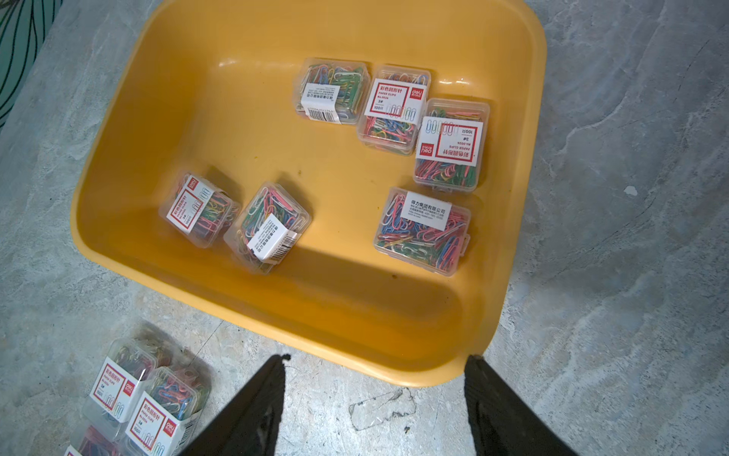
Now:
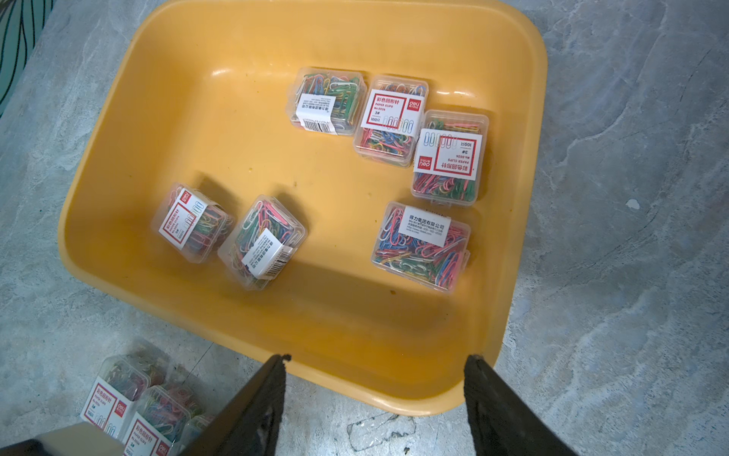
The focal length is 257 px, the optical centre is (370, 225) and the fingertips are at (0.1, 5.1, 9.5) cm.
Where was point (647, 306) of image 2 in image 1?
[643, 289]
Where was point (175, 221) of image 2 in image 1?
[182, 207]
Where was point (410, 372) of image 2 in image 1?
[410, 350]
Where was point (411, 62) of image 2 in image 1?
[414, 52]
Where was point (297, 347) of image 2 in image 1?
[303, 326]
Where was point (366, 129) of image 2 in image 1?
[369, 118]
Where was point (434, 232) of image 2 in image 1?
[435, 216]
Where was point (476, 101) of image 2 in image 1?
[478, 90]
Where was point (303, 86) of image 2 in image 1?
[308, 76]
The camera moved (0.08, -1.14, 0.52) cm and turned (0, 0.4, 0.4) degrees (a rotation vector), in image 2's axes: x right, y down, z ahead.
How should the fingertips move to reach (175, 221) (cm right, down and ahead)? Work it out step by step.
In image 1: (182, 207)
Lens distortion: small, but non-square pixels can throw off triangulation
Estimated depth ≈ 24.4 cm
Right of the camera = (x - centre x) · depth / focal length = (175 - 370) · 24.4 / 257 = -18.5 cm
Down from the camera = (y - centre y) · depth / focal length = (221 - 225) · 24.4 / 257 = -0.4 cm
Offset = (right, down, depth) - fingertips = (-18.5, -0.4, 24.4) - (0.1, 5.1, 9.5) = (-18.6, -5.5, 14.9) cm
Would closing now pinch that exact spot? no
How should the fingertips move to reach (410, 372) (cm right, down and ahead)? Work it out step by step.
In image 1: (410, 350)
Lens distortion: small
With the camera's turn undone = (410, 350) rotated by (0, -0.4, -0.4) degrees = (409, 350)
Disparity in y = 350 - 372 = -22 px
Pixels from centre = 350 - 225 = 125 px
Depth = (focal length · move down - pixels from centre · move ahead) / disparity = (257 · (-1.14) - 125 · 0.52) / (-22) = (-292.98 - 65) / (-22) = -357.98 / (-22) = 16.3 cm
Right of the camera ≈ 2.5 cm
Down from the camera ≈ 8.7 cm
Offset = (right, down, depth) - fingertips = (2.5, 8.7, 16.3) - (0.1, 5.1, 9.5) = (2.4, 3.6, 6.8) cm
Would closing now pinch that exact spot? no
